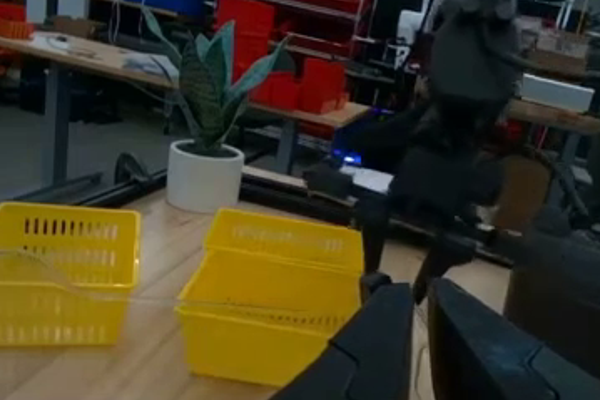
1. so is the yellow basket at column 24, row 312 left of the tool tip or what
yes
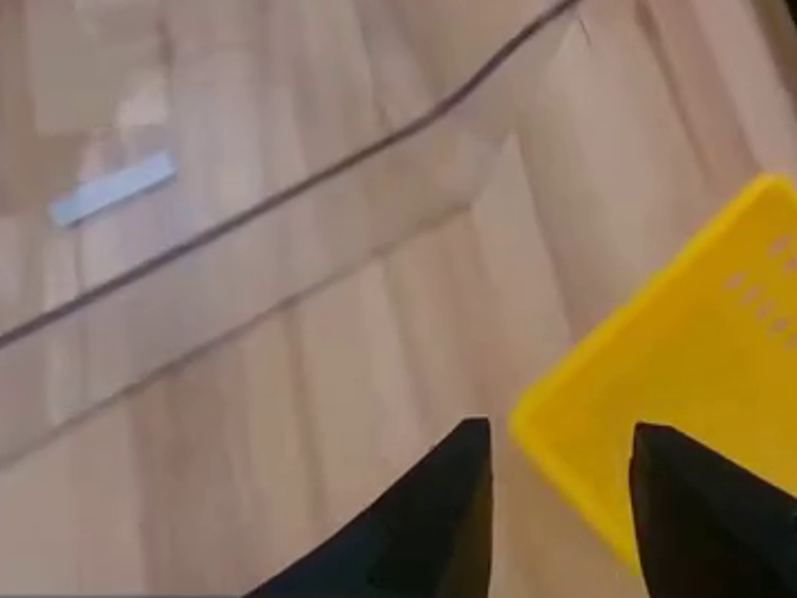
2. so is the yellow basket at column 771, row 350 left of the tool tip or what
no
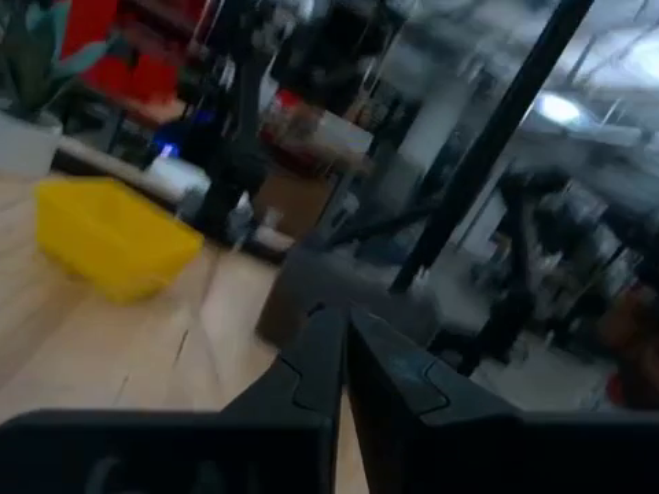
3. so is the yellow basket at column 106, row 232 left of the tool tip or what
yes
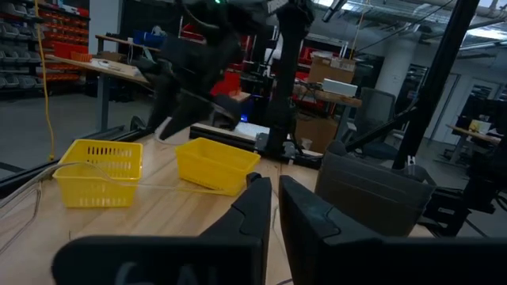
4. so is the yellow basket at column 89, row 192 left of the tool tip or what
yes
